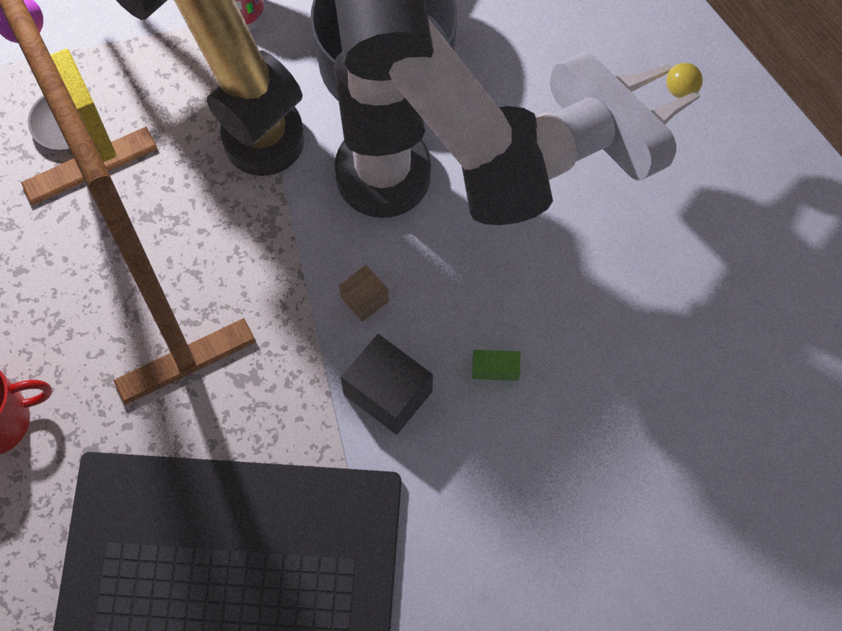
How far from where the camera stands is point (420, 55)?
1.34 metres

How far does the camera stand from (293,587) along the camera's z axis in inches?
58.03

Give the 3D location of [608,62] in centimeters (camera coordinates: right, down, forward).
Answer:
(22.9, -30.9, 171.8)

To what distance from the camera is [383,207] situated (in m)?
1.61

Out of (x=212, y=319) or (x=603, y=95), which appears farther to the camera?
(x=212, y=319)

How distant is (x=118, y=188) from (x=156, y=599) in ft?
1.60

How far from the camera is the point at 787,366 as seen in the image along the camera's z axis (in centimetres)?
157.7

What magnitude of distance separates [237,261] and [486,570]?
453 mm

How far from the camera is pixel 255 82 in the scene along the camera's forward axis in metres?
1.53

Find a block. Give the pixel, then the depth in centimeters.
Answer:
(496, 364), 155.1 centimeters

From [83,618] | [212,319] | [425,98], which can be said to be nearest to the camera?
[425,98]

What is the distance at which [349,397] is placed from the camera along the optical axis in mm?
1555

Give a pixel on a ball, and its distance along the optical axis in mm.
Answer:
(684,80), 1534 mm

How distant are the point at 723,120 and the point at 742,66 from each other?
80 millimetres

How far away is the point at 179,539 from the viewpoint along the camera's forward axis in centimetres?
149.4

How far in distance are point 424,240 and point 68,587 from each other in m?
0.55

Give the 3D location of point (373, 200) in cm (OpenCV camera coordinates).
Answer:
(-5.4, -13.1, 161.3)

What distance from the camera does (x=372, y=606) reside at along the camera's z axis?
1.47 metres
